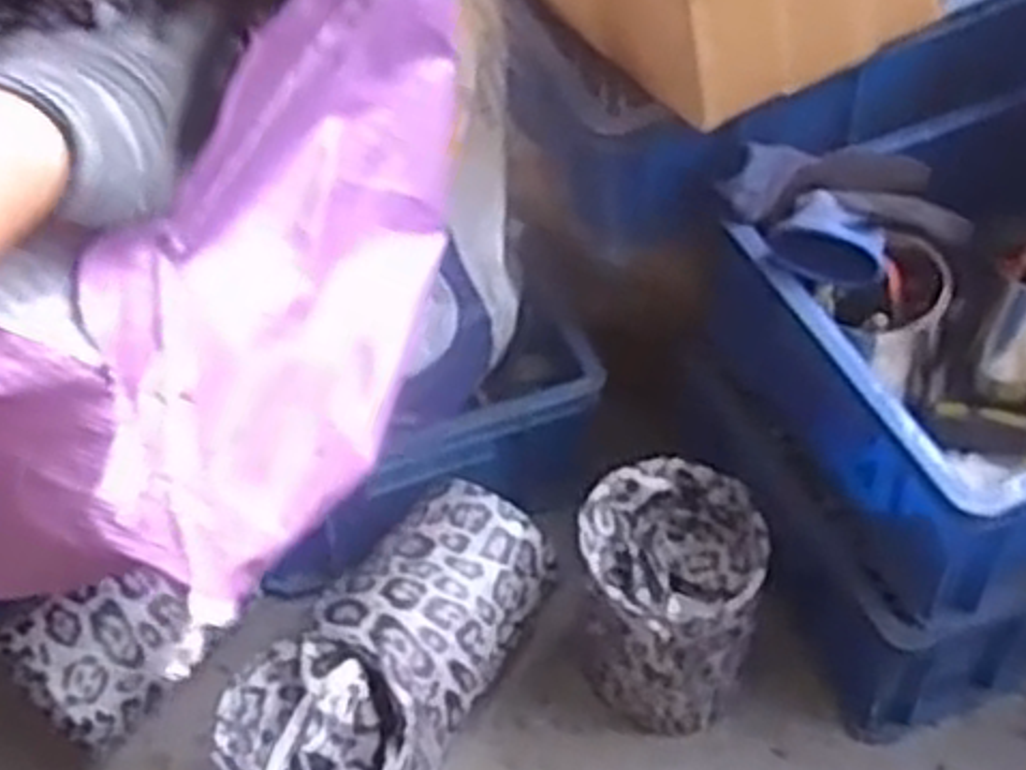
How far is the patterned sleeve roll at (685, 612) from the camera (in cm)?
96.2
